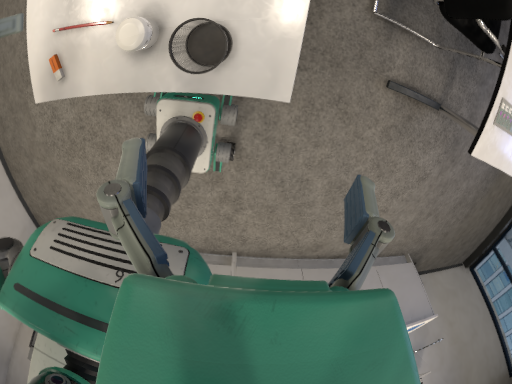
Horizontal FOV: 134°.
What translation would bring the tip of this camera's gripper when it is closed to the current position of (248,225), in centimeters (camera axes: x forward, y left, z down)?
(161.3, 5.9, 28.0)

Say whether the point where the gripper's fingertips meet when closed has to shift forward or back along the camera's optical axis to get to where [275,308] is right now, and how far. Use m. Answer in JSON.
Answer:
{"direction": "back", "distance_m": 0.085}

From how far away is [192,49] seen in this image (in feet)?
1.042

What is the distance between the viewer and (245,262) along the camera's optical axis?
1978 mm

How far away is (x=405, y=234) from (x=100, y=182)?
291.3 cm

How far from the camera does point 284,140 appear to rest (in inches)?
50.09

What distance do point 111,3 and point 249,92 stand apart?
0.336 meters

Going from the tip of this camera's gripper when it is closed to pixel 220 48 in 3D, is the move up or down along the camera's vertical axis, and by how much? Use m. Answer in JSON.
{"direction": "up", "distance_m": 0.235}

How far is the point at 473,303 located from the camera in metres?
2.087

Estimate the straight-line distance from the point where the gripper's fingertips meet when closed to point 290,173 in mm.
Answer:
1324

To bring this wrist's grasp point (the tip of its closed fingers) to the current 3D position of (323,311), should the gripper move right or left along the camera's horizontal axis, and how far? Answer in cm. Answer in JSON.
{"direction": "right", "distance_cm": 1.6}

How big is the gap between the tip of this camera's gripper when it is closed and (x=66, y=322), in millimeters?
325

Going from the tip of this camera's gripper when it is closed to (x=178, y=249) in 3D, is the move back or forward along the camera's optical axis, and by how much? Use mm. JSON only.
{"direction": "forward", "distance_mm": 210}

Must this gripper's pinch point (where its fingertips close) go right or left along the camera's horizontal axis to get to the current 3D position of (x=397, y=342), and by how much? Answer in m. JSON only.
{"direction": "right", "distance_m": 0.035}

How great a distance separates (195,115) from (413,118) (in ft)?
4.422

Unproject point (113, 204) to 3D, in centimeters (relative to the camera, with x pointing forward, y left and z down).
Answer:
(7.1, 5.4, 0.5)

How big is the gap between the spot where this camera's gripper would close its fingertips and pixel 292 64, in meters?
0.314

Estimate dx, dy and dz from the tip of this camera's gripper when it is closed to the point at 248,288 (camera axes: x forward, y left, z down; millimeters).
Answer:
(-78, 1, 35)

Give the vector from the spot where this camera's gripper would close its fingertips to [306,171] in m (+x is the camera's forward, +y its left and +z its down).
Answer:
(1.292, -0.334, -0.123)

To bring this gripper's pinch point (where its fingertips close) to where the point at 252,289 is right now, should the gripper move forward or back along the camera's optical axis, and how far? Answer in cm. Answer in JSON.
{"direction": "back", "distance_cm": 7.8}
